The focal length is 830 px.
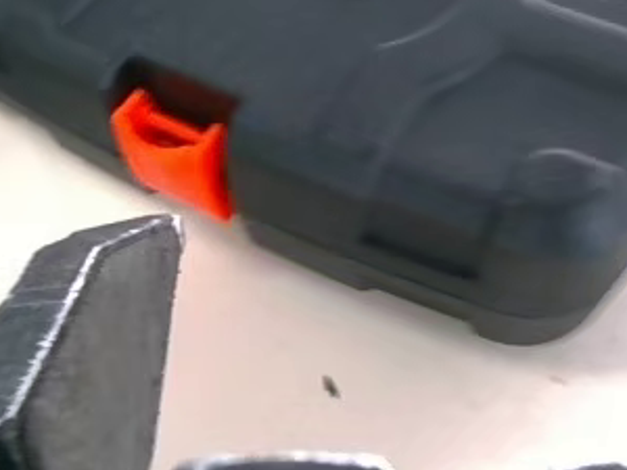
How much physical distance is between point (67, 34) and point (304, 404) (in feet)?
0.366

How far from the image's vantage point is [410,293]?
21.2 cm

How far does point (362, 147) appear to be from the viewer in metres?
0.190

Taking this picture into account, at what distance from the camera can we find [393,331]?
0.221 m

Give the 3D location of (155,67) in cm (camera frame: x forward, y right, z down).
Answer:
(20.6, -3.8, -4.1)

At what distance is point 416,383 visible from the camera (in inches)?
8.41

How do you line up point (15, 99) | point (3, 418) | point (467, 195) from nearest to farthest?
1. point (3, 418)
2. point (467, 195)
3. point (15, 99)

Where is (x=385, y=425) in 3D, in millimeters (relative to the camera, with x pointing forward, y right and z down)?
(210, 18, 48)

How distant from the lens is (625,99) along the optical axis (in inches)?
7.53

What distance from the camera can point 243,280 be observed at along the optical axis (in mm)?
235

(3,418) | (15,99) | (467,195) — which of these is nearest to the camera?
(3,418)

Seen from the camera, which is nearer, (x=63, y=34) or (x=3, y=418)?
(x=3, y=418)

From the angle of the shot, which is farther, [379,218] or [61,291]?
[379,218]

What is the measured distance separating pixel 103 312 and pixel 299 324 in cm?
15.2

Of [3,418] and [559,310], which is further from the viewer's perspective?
[559,310]

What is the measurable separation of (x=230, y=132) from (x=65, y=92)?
52mm

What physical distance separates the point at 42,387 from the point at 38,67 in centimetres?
17.5

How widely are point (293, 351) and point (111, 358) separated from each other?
0.486 ft

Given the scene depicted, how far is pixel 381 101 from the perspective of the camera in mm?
194

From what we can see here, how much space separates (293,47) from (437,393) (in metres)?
0.094

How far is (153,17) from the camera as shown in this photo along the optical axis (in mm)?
213

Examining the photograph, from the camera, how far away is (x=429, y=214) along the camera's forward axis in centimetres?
18.4

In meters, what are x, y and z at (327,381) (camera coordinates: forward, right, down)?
(0.218, 0.004, 0.038)
